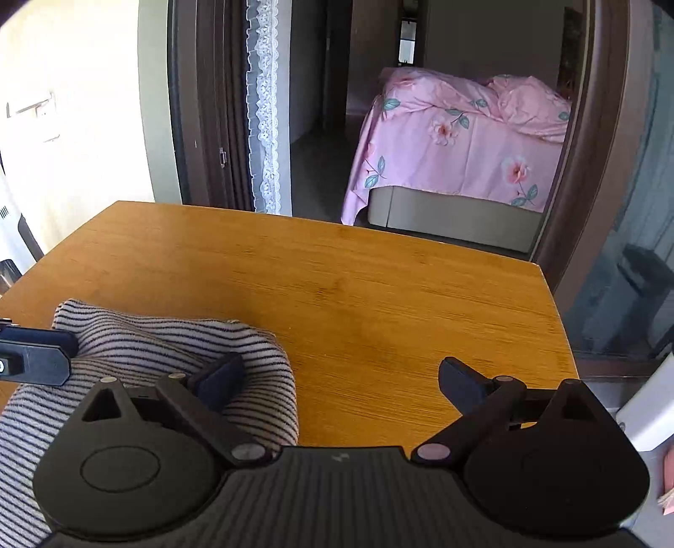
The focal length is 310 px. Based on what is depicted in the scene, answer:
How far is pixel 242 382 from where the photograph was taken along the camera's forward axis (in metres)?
0.120

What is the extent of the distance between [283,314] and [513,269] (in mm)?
230

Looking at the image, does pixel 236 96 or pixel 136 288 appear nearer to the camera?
pixel 136 288

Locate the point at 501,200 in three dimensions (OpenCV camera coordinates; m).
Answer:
(0.602, -0.321, 1.055)

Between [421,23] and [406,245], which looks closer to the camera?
[406,245]

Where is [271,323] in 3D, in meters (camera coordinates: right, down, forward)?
(-0.050, 0.027, 0.222)

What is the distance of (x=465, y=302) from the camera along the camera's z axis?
0.248 m

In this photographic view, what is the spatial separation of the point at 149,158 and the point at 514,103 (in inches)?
40.65

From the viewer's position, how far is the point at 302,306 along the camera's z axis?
237 mm

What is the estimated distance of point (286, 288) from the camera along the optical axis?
252 mm

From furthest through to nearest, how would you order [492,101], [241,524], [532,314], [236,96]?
[492,101], [236,96], [532,314], [241,524]

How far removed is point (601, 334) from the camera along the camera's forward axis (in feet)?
2.312

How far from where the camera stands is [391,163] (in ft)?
3.457

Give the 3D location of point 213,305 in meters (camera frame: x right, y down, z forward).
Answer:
(-0.100, 0.015, 0.232)

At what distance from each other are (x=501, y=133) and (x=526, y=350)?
980 millimetres

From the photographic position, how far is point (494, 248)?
4.039ft

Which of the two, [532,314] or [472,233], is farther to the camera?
[472,233]

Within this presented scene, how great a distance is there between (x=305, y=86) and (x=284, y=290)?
8.768 feet

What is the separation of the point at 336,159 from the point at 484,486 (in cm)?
230.3

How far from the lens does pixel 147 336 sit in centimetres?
12.6

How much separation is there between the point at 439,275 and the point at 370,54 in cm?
394.0

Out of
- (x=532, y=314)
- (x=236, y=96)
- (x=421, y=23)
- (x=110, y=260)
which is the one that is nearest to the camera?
(x=532, y=314)

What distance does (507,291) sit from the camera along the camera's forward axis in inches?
10.33
